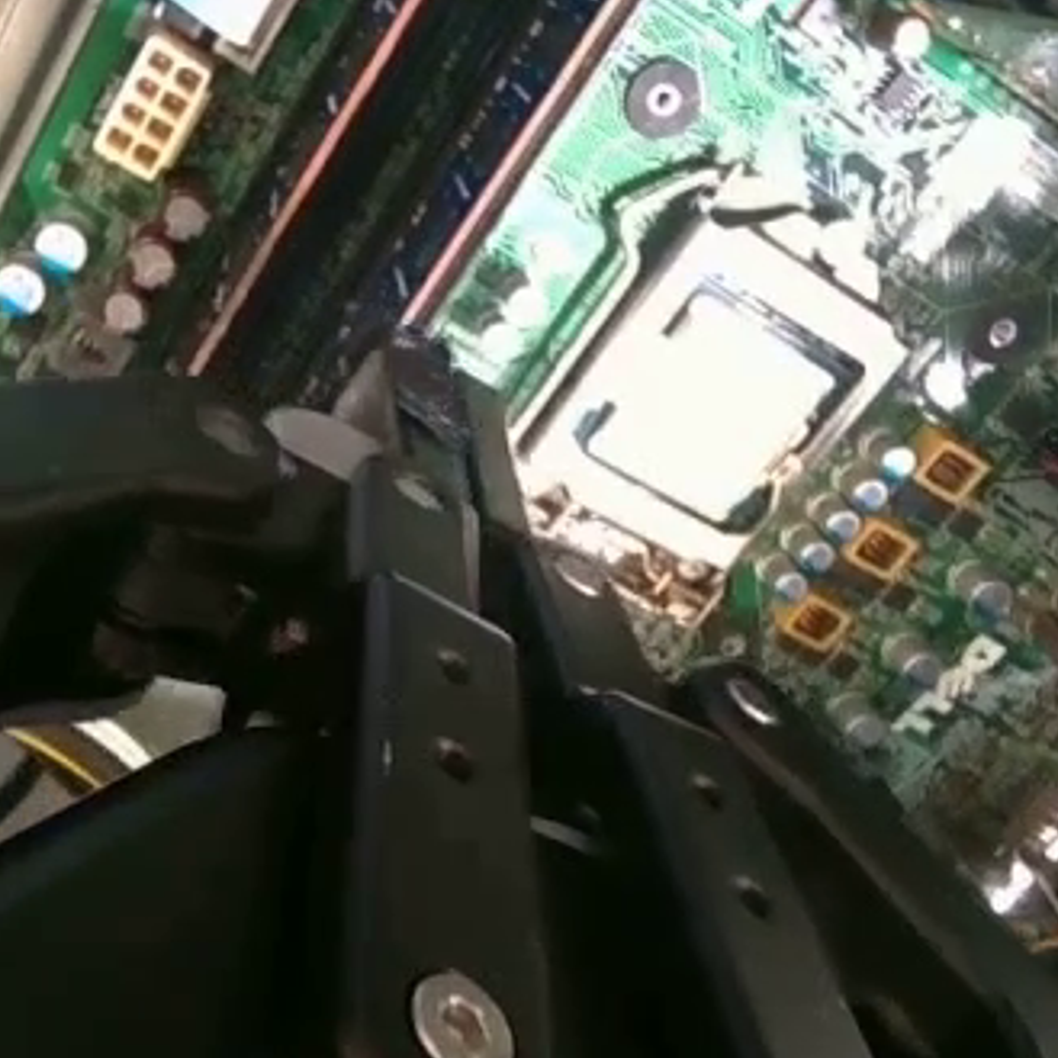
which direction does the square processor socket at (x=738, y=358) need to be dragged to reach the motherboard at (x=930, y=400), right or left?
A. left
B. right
B
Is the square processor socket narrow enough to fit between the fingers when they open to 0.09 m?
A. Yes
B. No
A
